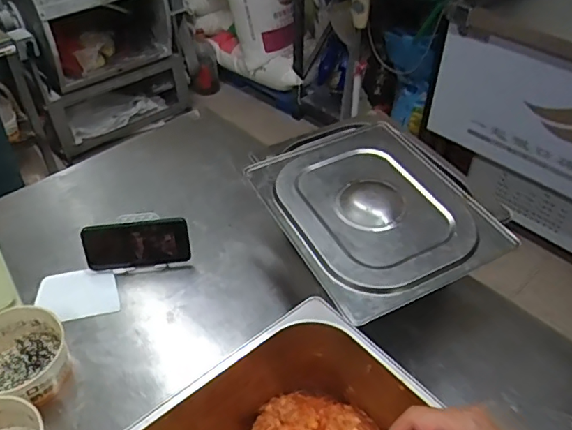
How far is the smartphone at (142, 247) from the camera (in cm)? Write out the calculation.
Opposite edges: (83, 249), (189, 239)
Actual size across the view ≈ 17.0 cm
Size in the image = sqrt((189 - 83)^2 + (249 - 239)^2) = 106 px
Focal length ≈ 530 px
Distance = focal length * actual size / size in the image = 530 * 17.0 / 106 = 85.0 cm
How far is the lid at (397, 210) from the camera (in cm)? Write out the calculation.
Opposite edges: (327, 126), (439, 289)
Actual size across the view ≈ 28.4 cm
Size in the image = sqrt((439 - 327)^2 + (289 - 126)^2) = 198 px
Distance = focal length * actual size / size in the image = 530 * 28.4 / 198 = 76.0 cm
